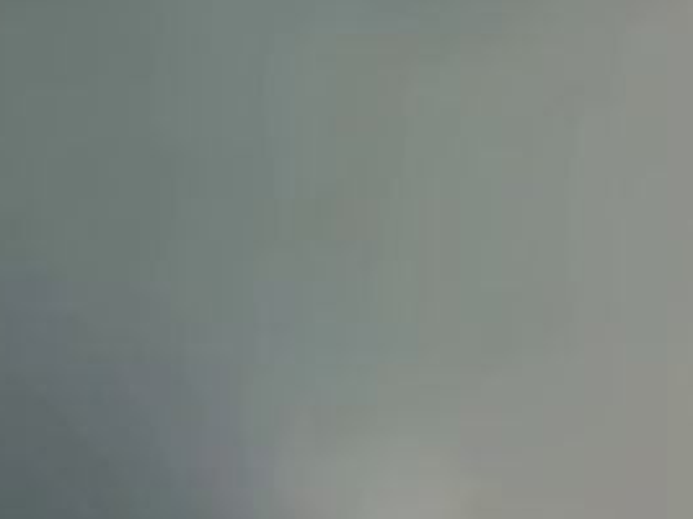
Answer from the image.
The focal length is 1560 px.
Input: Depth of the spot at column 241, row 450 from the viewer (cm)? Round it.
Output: 19 cm
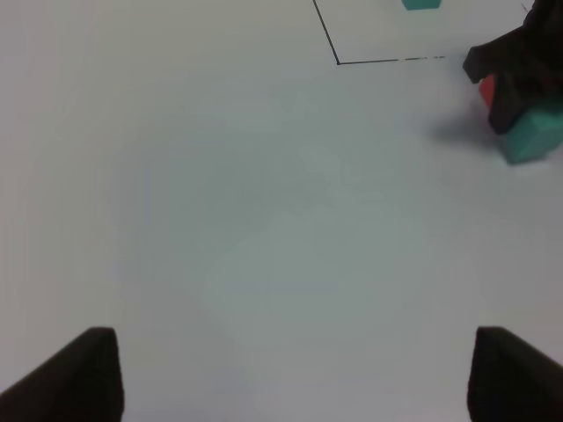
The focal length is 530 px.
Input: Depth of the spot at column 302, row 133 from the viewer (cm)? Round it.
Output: 39 cm
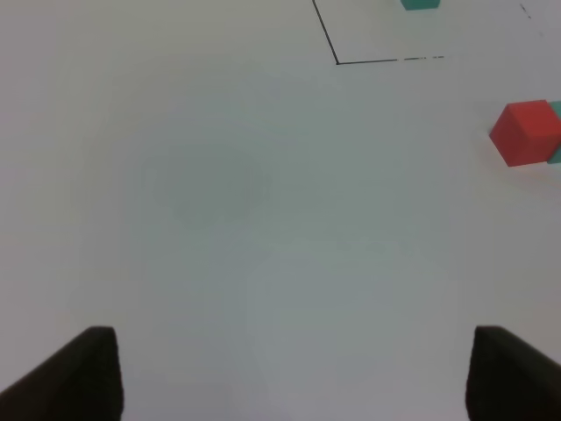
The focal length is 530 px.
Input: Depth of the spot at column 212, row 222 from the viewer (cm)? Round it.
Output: 34 cm
